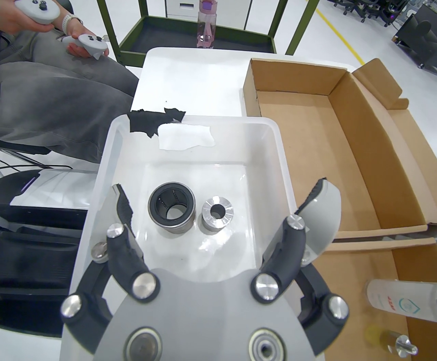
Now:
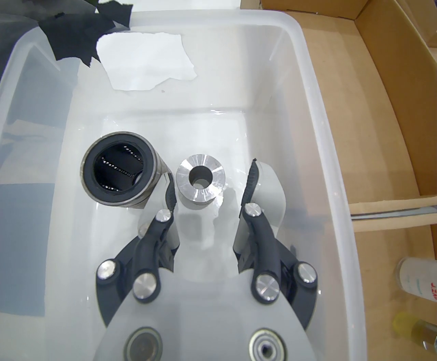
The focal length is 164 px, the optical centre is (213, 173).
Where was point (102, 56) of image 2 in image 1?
[160, 133]
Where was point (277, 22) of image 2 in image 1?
[266, 122]
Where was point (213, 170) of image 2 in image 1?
[226, 207]
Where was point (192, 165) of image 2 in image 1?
[212, 203]
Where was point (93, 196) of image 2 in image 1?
[154, 220]
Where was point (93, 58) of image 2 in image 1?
[154, 134]
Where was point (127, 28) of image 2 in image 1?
[180, 122]
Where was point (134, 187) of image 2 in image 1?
[180, 217]
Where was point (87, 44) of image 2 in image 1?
[153, 127]
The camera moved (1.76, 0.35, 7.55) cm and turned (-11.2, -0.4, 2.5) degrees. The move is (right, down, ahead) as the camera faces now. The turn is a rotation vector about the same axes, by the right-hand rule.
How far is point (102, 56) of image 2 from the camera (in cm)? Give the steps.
In image 1: (160, 133)
Lens distortion: too large to triangulate
Depth by eye ≈ 12.5 cm
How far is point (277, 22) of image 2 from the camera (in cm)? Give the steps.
In image 1: (266, 122)
Lens distortion: too large to triangulate
Depth by eye ≈ 10.7 cm
